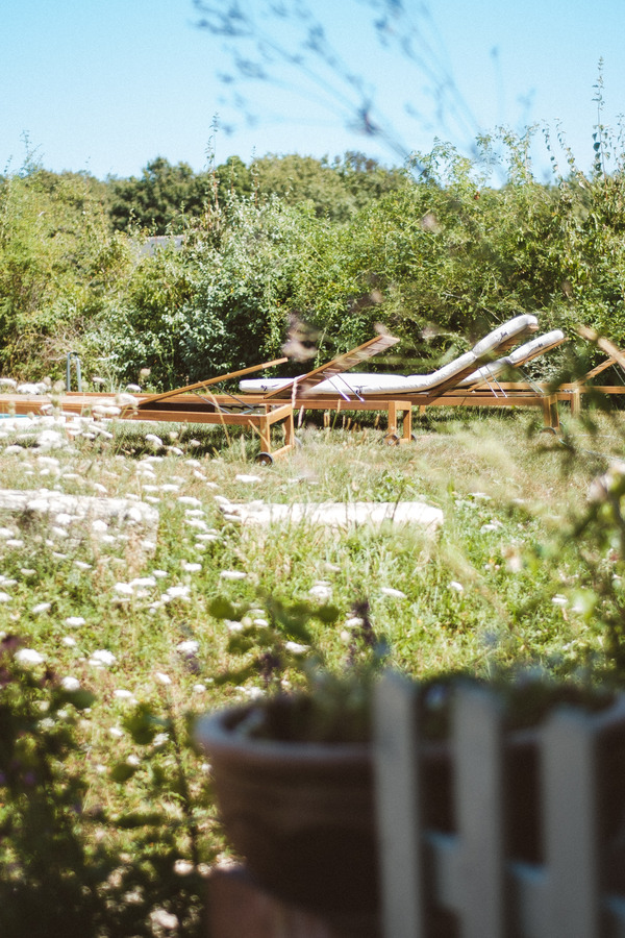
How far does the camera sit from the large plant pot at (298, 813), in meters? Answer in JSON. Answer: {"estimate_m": 1.47}
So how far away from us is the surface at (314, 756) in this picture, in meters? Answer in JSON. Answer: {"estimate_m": 1.45}
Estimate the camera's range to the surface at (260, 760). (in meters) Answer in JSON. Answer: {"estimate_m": 1.46}
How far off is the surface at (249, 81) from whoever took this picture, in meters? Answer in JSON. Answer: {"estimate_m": 1.68}
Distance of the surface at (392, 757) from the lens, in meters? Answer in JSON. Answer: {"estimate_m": 1.42}
